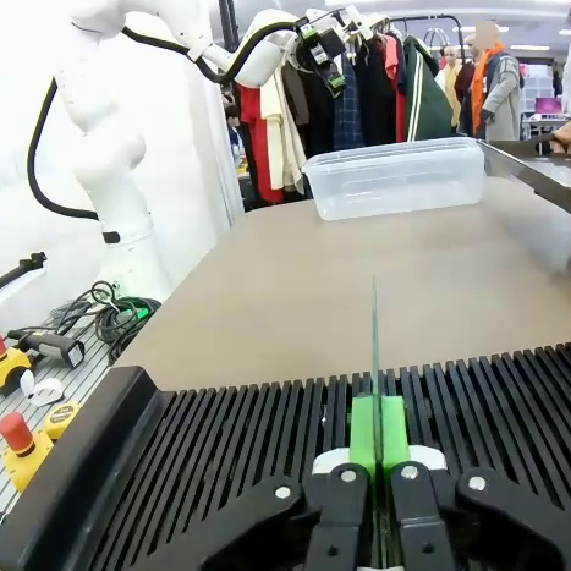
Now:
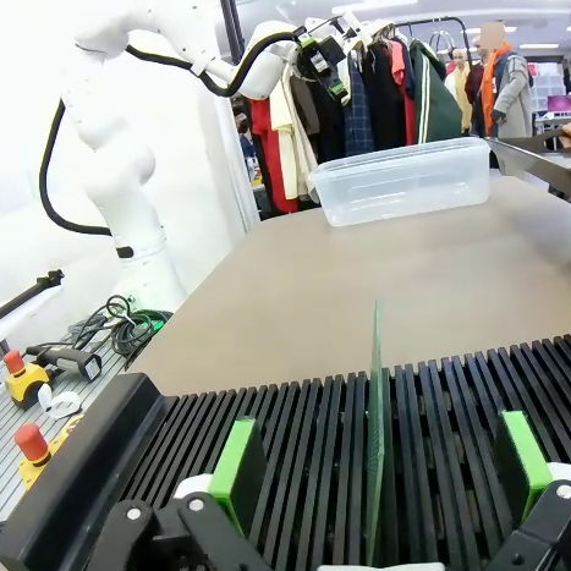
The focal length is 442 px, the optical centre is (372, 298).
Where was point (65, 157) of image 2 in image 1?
[54, 138]
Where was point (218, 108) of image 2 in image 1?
[207, 94]
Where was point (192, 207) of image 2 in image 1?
[177, 193]
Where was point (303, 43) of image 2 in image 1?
[305, 34]
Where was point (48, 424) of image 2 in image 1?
[30, 411]
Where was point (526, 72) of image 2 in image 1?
[517, 73]
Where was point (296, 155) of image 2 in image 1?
[284, 145]
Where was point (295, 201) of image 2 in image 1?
[280, 191]
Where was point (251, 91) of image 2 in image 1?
[247, 79]
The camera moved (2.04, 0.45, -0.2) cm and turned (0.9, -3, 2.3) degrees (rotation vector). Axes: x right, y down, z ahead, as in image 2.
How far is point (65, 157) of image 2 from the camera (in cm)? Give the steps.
In image 1: (54, 138)
Lens distortion: too large to triangulate
Depth by eye ≈ 170.3 cm
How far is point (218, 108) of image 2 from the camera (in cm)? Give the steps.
In image 1: (207, 94)
Lens distortion: too large to triangulate
Depth by eye ≈ 195.9 cm
